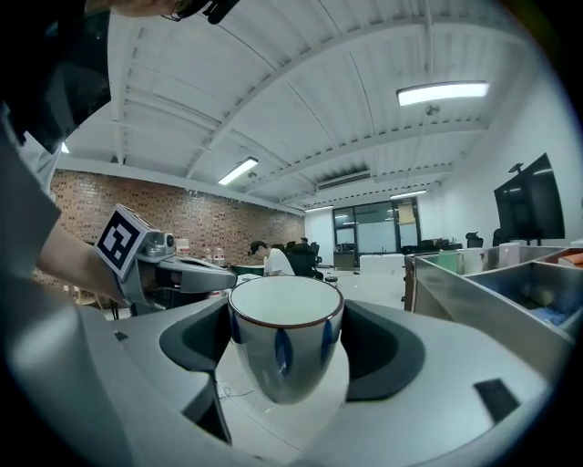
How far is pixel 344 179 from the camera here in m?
3.025

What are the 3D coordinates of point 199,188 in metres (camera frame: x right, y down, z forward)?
(-2.033, -0.993, 2.743)

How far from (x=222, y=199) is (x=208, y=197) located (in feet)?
1.277

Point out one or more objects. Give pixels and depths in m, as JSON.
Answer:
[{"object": "cup", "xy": [284, 337], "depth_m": 0.068}]

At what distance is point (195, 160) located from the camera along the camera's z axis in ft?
6.709

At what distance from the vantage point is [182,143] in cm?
167.7

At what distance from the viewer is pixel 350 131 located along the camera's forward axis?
1781 millimetres

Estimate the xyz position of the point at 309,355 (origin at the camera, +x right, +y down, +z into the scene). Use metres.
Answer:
(0.014, 0.079, 0.069)

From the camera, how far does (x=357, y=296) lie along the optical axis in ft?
7.836

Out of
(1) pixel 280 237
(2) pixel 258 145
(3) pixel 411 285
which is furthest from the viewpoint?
(1) pixel 280 237

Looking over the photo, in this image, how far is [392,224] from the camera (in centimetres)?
402.4

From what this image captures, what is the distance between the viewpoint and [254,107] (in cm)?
136.2

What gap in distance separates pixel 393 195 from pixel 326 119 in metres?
3.557

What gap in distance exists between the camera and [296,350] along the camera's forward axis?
68mm

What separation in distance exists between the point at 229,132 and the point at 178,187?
168.1cm

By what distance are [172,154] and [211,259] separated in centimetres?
221.7

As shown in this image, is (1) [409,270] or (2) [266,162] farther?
(2) [266,162]

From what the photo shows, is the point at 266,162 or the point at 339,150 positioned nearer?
the point at 339,150
